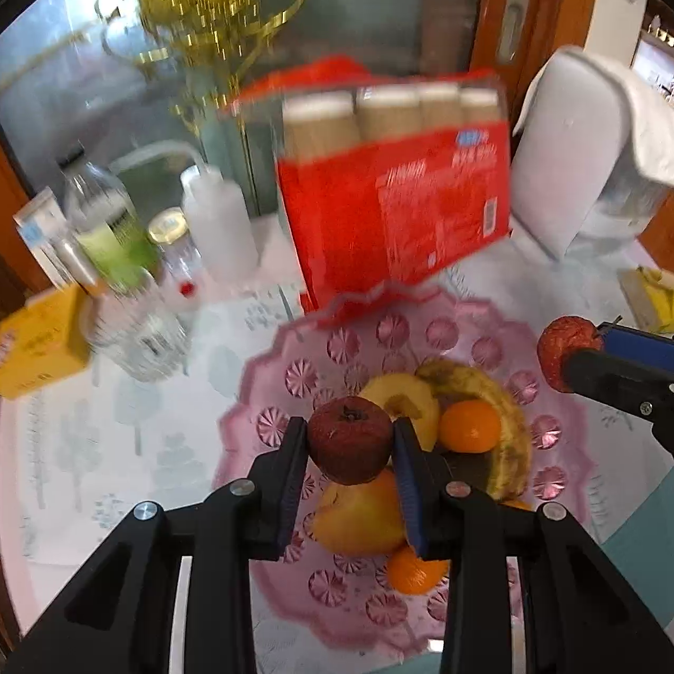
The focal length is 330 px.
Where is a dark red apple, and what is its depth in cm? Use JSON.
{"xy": [350, 439], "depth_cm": 10.5}
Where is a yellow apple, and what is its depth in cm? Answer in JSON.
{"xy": [402, 402], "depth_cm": 22.2}
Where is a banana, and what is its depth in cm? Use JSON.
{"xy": [515, 432], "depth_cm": 21.6}
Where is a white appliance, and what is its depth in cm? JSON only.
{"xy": [589, 163], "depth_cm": 24.2}
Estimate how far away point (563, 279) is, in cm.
36.5
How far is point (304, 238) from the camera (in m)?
0.24
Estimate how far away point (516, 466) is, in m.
0.21
